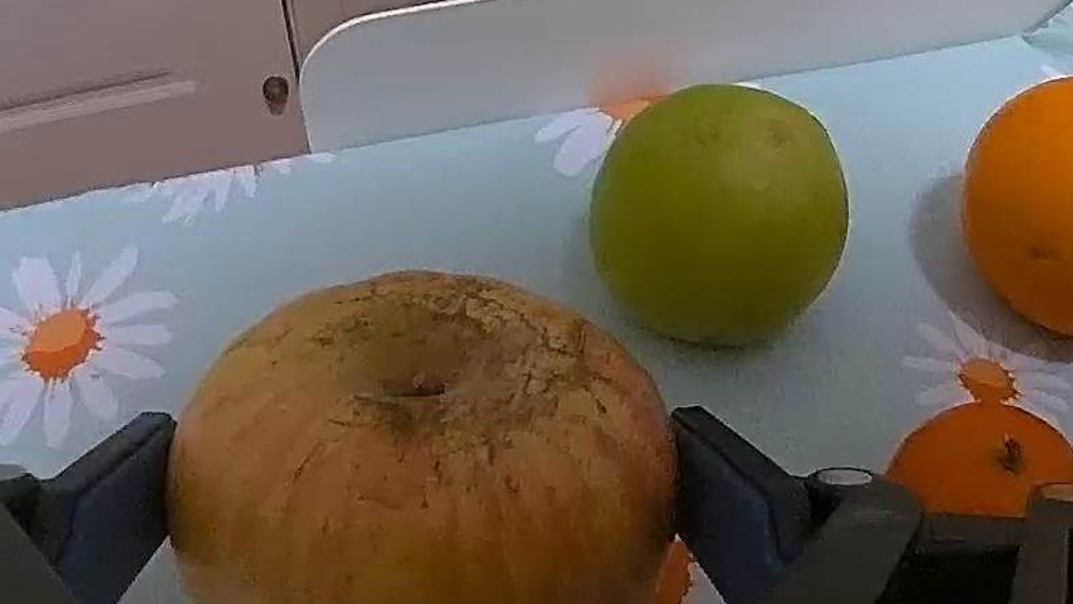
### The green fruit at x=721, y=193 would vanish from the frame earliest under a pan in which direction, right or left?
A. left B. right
A

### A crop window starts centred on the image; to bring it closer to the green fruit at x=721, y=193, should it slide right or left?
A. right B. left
A

